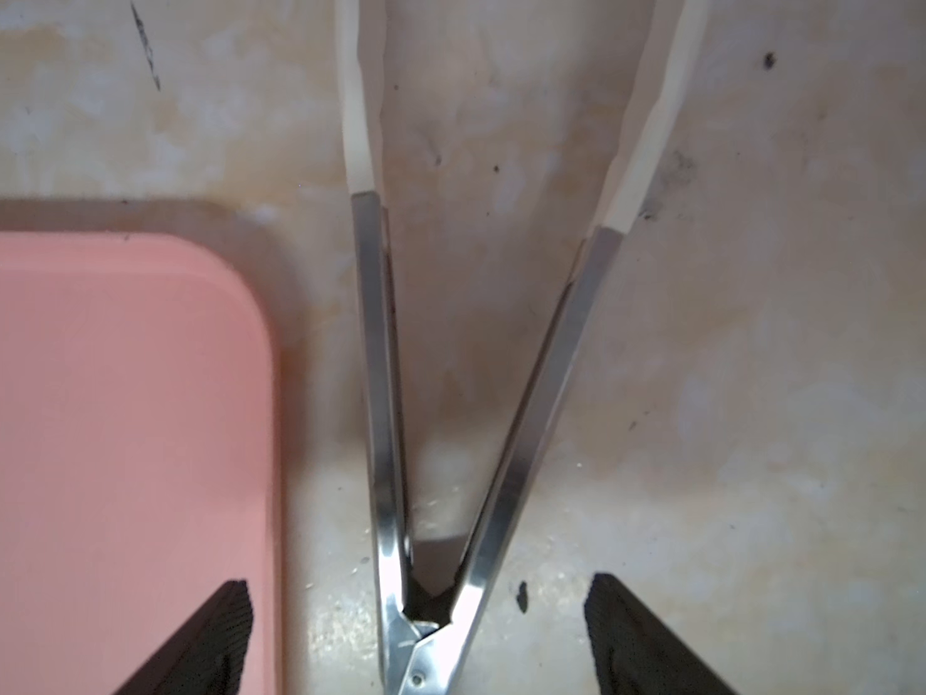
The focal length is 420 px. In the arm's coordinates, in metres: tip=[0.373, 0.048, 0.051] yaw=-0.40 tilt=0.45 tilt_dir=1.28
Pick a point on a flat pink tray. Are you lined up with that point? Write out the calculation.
Flat pink tray: at (32, 456)
Where the gripper would land: (415, 537)
Error right in the picture ≈ -0.125 m
Error up in the picture ≈ 0.023 m
Picture right, in the arm's axes = (cos(yaw), sin(yaw)) = (cos(-0.40), sin(-0.40)) = (0.921, -0.389)
Picture up, in the arm's axes = (-sin(yaw), cos(yaw)) = (0.389, 0.921)
Move = error right × picture right + error up × picture up = -0.125 × (0.921, -0.389) + 0.023 × (0.389, 0.921) = (-0.106, 0.070) m
New position = tip + move = (0.373, 0.048) + (-0.106, 0.070) = (0.267, 0.118) m
Length of the move = √((-0.106)² + 0.070²) = 0.127 m
Lined up (within 0.02 m)? 0.127 ≥ 0.02, so no
